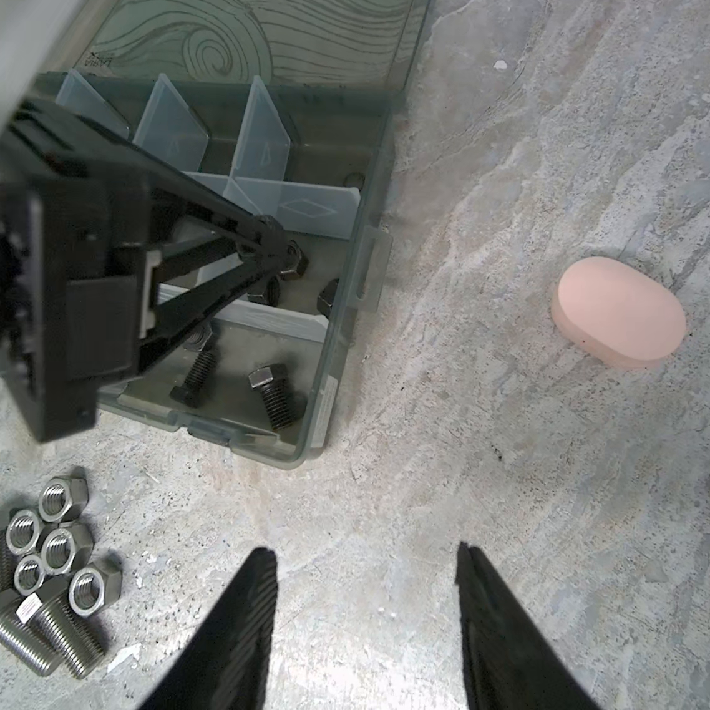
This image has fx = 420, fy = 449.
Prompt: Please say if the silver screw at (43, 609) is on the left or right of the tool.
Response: left

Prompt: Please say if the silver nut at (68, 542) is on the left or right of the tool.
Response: left

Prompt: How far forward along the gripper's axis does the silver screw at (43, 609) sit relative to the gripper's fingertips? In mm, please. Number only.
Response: 81

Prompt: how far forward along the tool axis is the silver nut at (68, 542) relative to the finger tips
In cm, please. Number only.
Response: 11.2

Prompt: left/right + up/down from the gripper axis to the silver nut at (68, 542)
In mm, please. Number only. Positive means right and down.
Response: (-173, 133)

